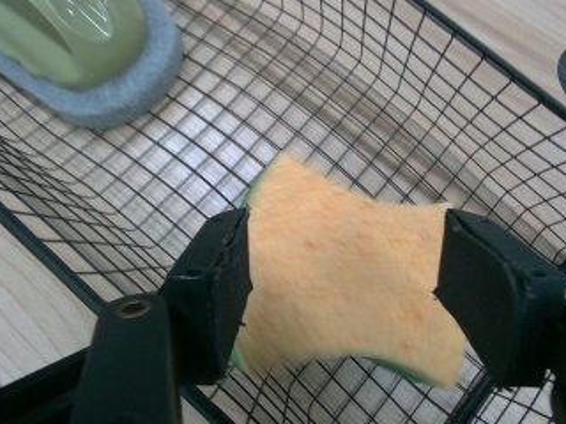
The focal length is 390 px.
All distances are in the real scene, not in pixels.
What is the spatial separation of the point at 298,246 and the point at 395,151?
9.0 centimetres

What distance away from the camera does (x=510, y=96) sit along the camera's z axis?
20.4 centimetres

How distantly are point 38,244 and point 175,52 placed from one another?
12.9 cm

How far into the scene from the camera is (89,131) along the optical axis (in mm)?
209

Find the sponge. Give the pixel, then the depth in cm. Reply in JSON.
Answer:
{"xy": [345, 265], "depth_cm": 13.8}

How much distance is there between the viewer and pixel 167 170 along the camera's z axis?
0.202 metres

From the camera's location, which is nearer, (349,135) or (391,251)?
(391,251)

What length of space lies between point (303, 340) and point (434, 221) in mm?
66

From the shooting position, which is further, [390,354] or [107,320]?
[390,354]

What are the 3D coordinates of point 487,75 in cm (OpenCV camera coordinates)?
(11.6, -7.8, 20.9)

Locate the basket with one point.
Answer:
(504, 113)

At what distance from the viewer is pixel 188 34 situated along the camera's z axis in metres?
0.221

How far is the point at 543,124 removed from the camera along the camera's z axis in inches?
7.87

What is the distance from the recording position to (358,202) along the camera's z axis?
5.91 inches

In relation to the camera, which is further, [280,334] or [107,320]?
[280,334]

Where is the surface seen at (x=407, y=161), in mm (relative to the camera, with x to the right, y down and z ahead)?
(66, -26, 198)

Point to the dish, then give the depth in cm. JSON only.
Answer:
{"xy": [71, 53], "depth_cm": 18.2}

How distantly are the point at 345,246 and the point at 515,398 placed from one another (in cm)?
11.5

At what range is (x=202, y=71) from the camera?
0.215 metres

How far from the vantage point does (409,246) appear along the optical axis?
139 millimetres
